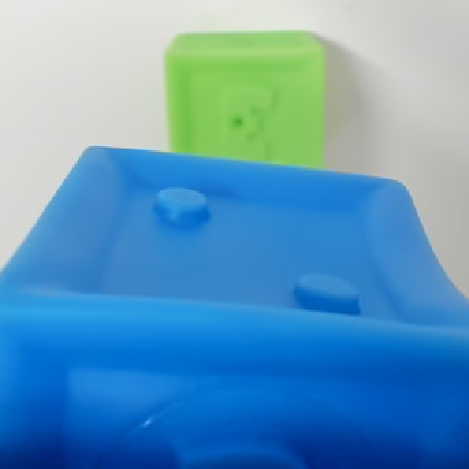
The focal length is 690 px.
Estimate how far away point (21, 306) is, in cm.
6.9
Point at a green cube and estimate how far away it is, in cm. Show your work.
Pixel: (244, 92)
Opposite edges: (167, 99), (323, 99)
Size in the image = 323 − 167 = 156 px
Physical size ≈ 5.3 cm
Distance = focal length × physical size / size in the image = 690 × 5.3 / 156 = 23.4 cm
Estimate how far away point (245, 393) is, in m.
0.071
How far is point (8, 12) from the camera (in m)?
0.277
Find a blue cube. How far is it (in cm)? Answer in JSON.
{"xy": [201, 319], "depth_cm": 6.9}
